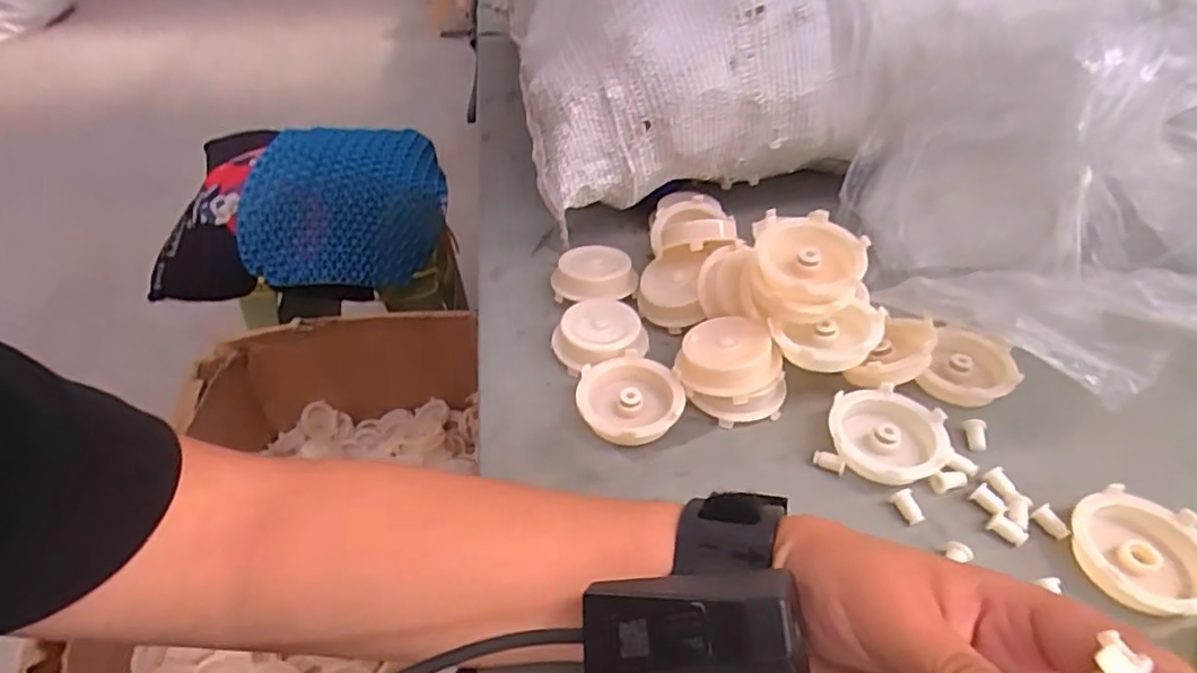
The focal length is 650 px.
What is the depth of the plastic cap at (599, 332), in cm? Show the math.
Endpoints: (550, 346), (641, 320)
Actual span ≈ 5.8 cm
Span in the image = √((641 − 550)² + (346 − 320)²) = 95 px
Distance from the camera = focal length × actual span ÷ span in the image = 650 × 5.8 ÷ 95 = 39.7 cm
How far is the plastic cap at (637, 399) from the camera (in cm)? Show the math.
Endpoints: (574, 398), (686, 398)
Actual span ≈ 6.3 cm
Span in the image = 686 − 574 = 112 px
Distance from the camera = focal length × actual span ÷ span in the image = 650 × 6.3 ÷ 112 = 36.6 cm
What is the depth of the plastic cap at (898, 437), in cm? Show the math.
Endpoints: (831, 439), (950, 439)
Actual span ≈ 6.3 cm
Span in the image = 950 − 831 = 119 px
Distance from the camera = focal length × actual span ÷ span in the image = 650 × 6.3 ÷ 119 = 34.4 cm
